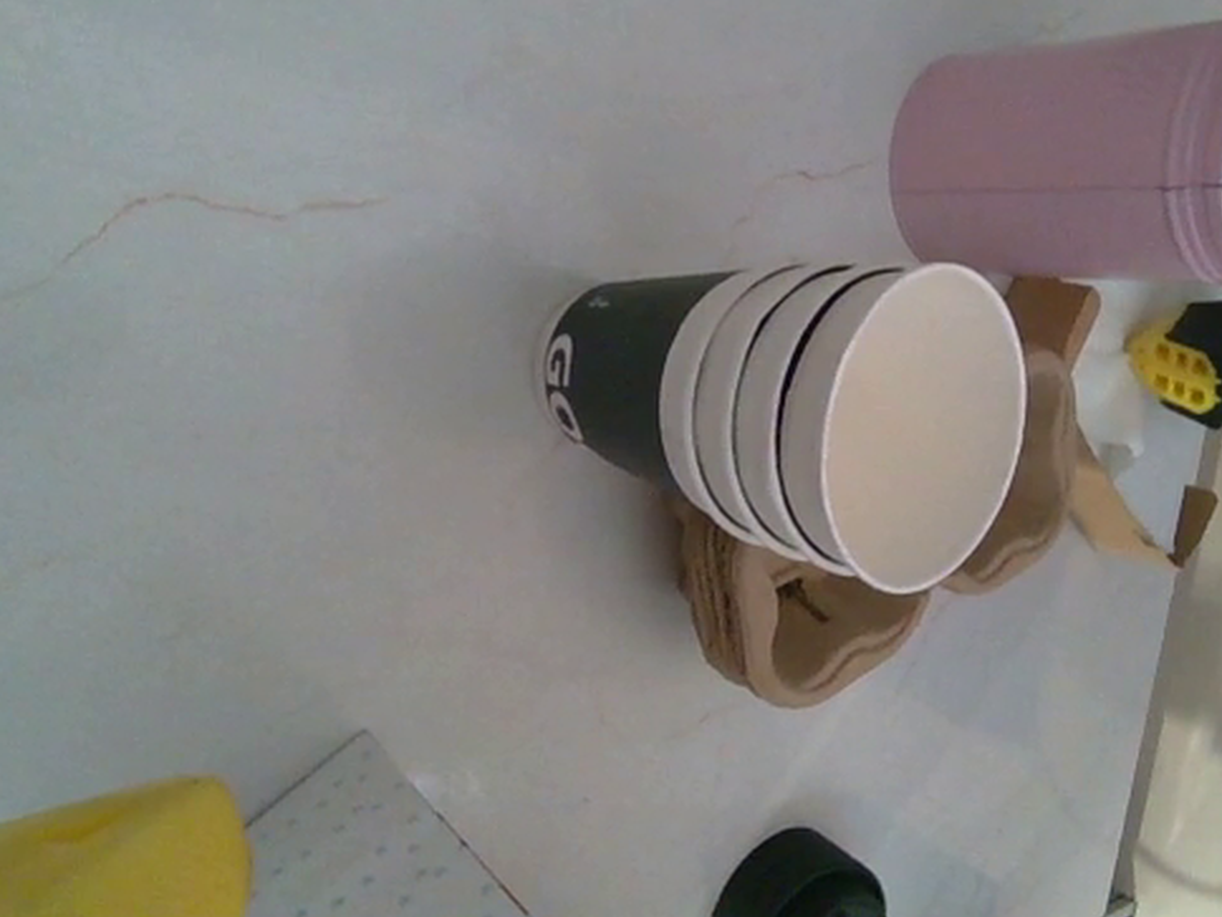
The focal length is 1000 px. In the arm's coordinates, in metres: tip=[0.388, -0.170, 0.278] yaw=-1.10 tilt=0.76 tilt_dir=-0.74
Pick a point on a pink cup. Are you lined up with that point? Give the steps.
Pink cup: at (1054, 162)
Where the gripper would land, going straight down: (142, 448)
Error right in the picture ≈ 0.320 m
Error up in the picture ≈ 0.084 m
Picture right, in the arm's axes = (cos(yaw), sin(yaw)) = (cos(-1.10), sin(-1.10)) = (0.454, -0.891)
Picture up, in the arm's axes = (-sin(yaw), cos(yaw)) = (0.891, 0.454)
Move = error right * picture right + error up * picture up = 0.320 * (0.454, -0.891) + 0.084 * (0.891, 0.454) = (0.220, -0.247) m
Goal = tip + move = (0.388, -0.170) + (0.220, -0.247) = (0.608, -0.417) m
Distance to move = sqrt(0.220^2 + (-0.247)^2) = 0.331 m
Lined up (within 0.02 m)? 0.331 >= 0.02, so no
